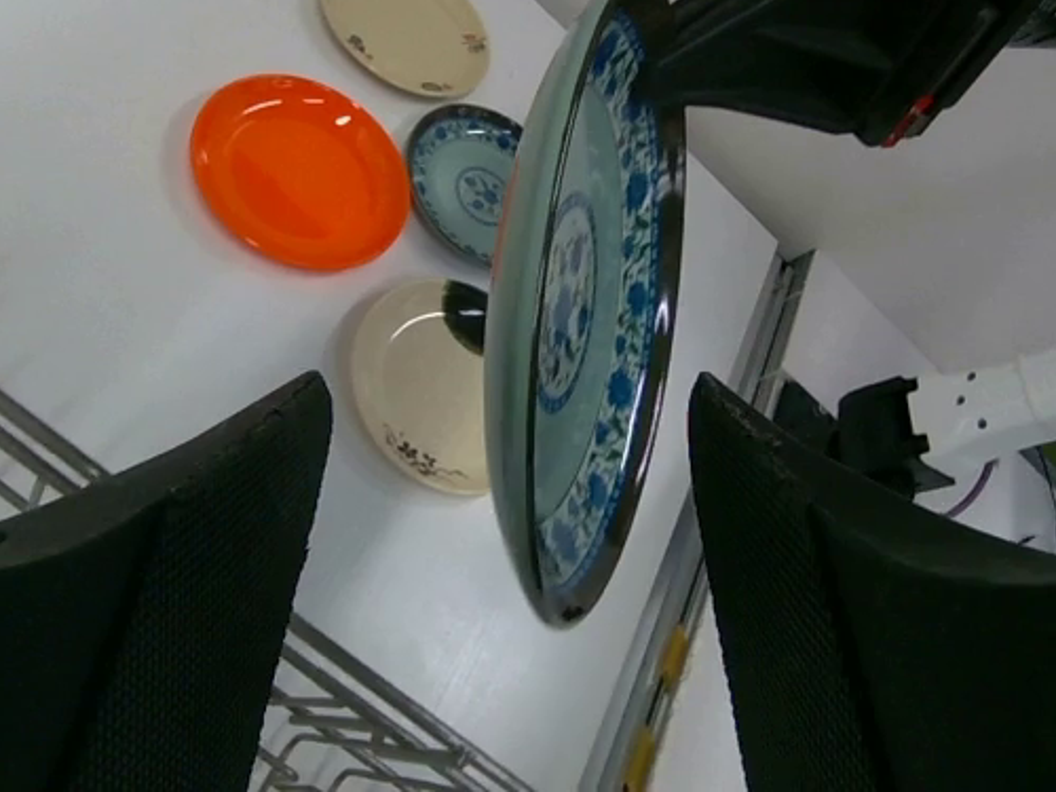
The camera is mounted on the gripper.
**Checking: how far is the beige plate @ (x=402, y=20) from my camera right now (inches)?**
27.2 inches

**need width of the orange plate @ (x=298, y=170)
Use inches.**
5.9 inches

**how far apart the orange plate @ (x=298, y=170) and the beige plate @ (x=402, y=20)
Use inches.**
7.8 inches

